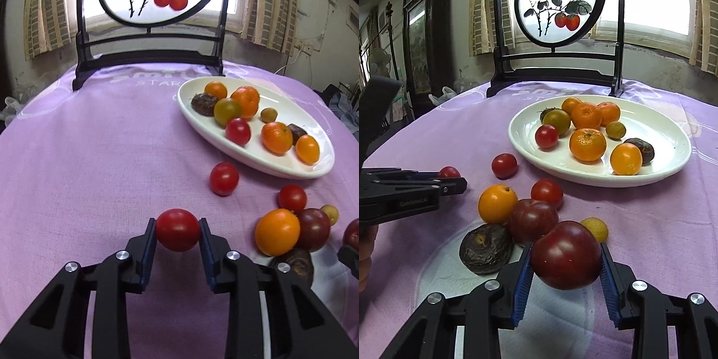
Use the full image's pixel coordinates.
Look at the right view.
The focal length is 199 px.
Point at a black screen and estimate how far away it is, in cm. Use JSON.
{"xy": [557, 75], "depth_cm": 45.2}
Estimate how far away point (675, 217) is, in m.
0.18
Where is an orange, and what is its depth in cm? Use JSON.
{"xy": [497, 204], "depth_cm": 15.9}
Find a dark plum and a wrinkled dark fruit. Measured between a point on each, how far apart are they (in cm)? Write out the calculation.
Dark plum: at (566, 254), depth ≈ 9.6 cm
Wrinkled dark fruit: at (486, 251), depth ≈ 13.9 cm
Offset in the image plane ≈ 6.2 cm
Depth offset = 13.9 − 9.6 = 4.3 cm
Total distance = √(offset in the image plane² + depth offset²) = √(6.2² + 4.3²) = 7.5 cm
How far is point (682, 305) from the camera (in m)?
0.07
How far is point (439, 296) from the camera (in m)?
0.06
